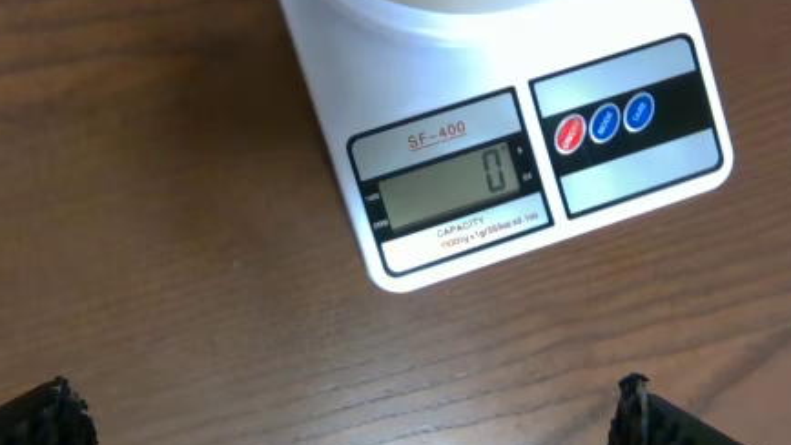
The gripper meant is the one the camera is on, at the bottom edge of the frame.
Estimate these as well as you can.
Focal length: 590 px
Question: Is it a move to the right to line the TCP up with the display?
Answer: yep

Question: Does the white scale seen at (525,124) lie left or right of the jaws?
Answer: right

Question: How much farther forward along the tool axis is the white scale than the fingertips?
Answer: 0.146 metres

